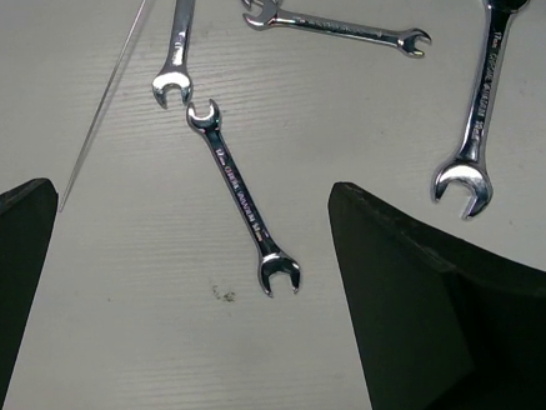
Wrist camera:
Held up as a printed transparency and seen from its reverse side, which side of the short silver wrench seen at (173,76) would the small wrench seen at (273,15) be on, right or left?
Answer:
Left.
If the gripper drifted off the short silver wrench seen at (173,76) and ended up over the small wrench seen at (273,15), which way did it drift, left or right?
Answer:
Right.
